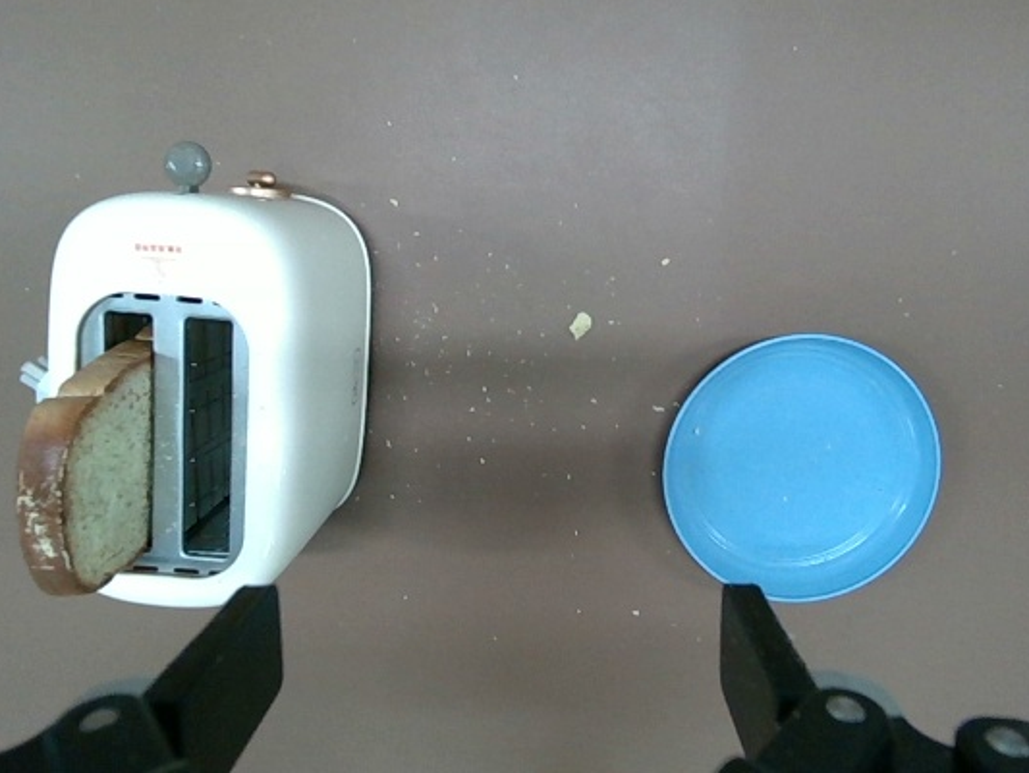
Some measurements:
The blue plate is approximately 7.7 inches in width.
The toaster has a depth from the camera of 14.7 inches.
The bread slice at pixel 87,445 and the blue plate at pixel 804,445 are 17.6 inches apart.
